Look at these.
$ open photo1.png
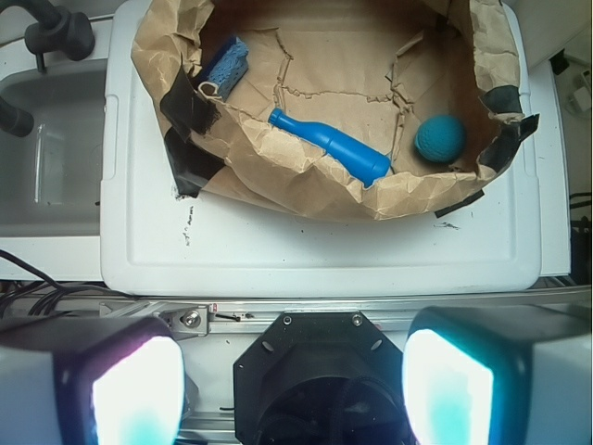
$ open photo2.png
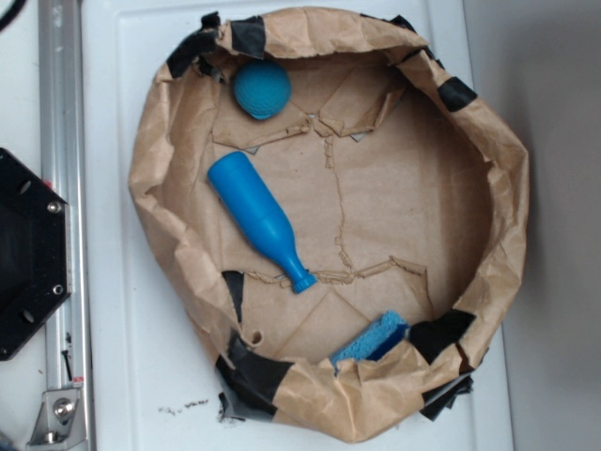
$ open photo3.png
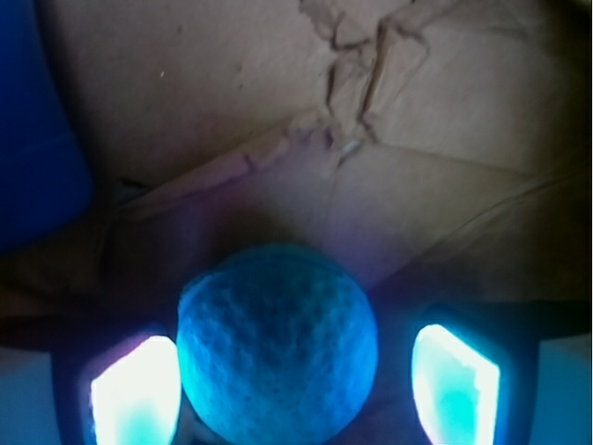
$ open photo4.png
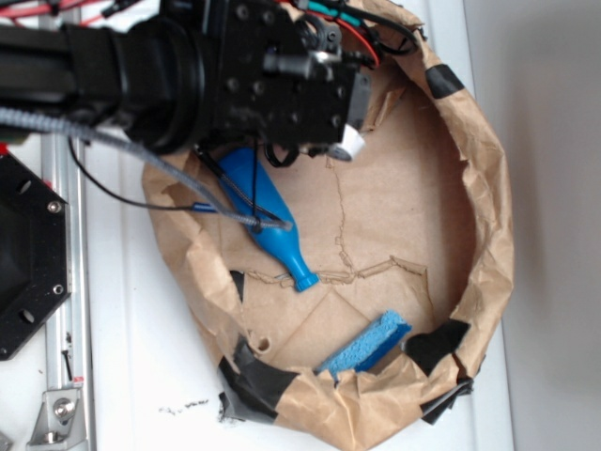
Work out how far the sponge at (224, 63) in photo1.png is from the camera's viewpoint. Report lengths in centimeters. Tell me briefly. Maybe 25.9 centimetres.
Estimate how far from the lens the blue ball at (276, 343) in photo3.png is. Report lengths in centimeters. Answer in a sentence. It's 6.4 centimetres away.
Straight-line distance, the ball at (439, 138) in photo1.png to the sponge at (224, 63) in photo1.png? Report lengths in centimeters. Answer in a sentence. The distance is about 19.4 centimetres.
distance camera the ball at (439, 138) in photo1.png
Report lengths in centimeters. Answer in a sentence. Its depth is about 25.1 centimetres.
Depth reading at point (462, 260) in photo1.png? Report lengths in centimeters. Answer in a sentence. I'd say 27.2 centimetres.
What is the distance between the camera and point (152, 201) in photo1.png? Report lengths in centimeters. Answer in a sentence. The depth is 27.6 centimetres.
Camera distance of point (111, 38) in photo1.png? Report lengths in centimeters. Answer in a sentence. The camera is 28.3 centimetres from point (111, 38) in photo1.png.
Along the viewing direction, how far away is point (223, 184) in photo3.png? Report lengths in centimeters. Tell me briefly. Close to 7.0 centimetres.
